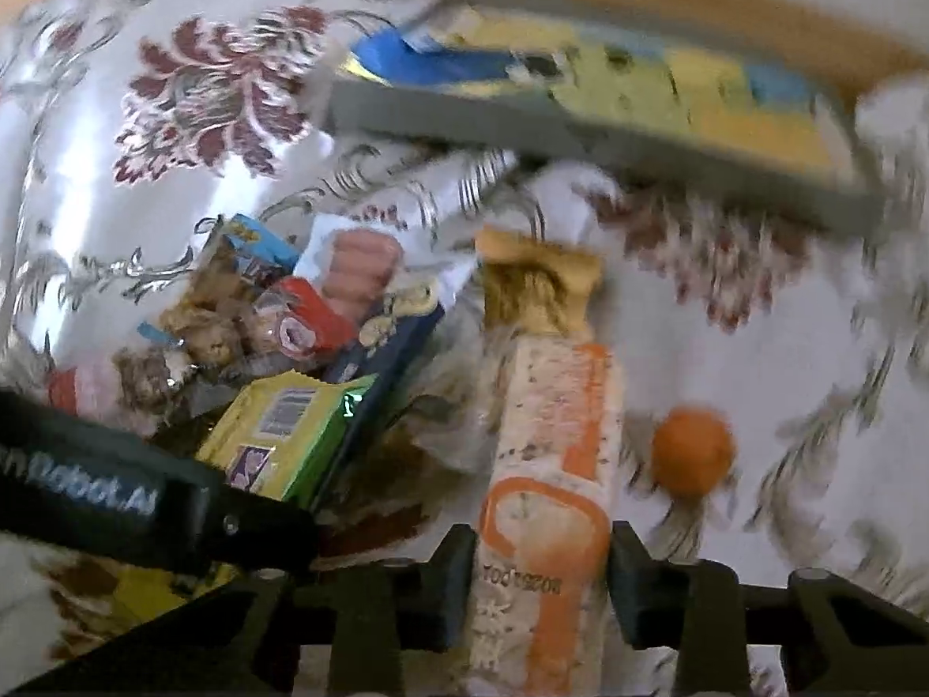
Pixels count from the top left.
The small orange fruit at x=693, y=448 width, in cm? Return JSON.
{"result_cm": 3.4}
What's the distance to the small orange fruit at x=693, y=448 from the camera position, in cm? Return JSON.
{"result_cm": 22.8}
